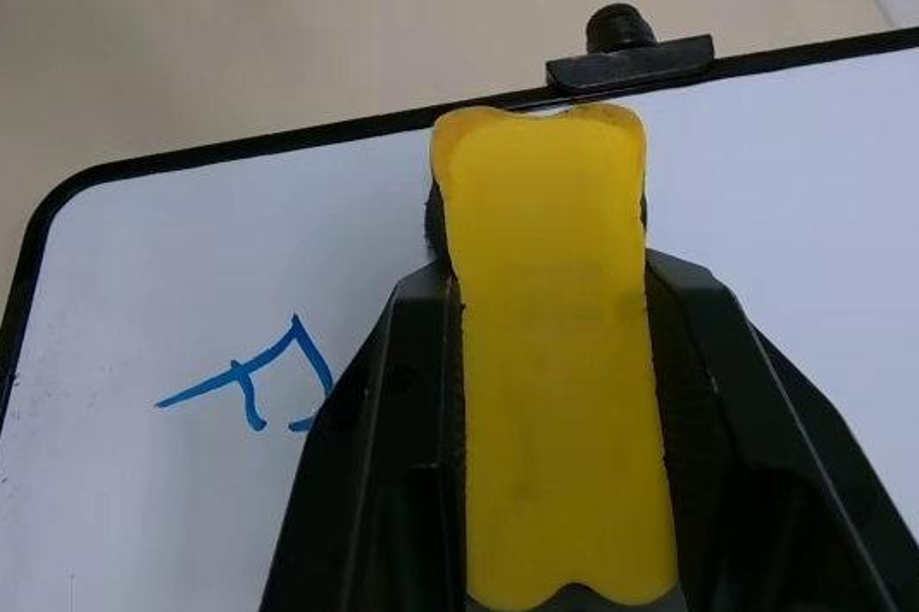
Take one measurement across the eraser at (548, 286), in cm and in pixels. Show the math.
True size ≈ 5.9 cm
Endpoints: (536, 116), (570, 582)
Size in the image = √((570 − 536)² + (582 − 116)²) = 467 px
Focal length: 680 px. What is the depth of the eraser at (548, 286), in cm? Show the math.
Distance = focal length × true size ÷ size in the image = 680 × 5.9 ÷ 467 = 8.6 cm
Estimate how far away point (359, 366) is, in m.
0.07
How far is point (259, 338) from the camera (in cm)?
11.6
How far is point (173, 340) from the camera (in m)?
0.12
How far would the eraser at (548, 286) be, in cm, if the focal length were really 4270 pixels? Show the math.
Distance = focal length × true size ÷ size in the image = 4270 × 5.9 ÷ 467 = 53.9 cm
